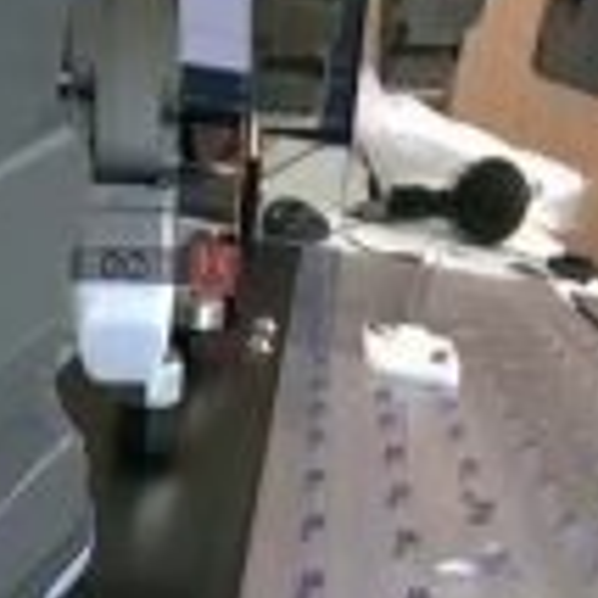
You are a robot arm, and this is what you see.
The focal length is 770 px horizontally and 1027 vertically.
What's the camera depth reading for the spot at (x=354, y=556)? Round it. 19 centimeters
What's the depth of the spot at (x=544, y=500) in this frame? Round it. 23 centimeters
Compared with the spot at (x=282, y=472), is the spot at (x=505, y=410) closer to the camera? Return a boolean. false
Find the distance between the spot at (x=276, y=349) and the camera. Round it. 29 centimeters
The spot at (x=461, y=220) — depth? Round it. 111 centimeters
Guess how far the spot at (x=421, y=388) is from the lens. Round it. 30 centimeters
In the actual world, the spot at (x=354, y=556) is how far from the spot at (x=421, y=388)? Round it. 12 centimeters
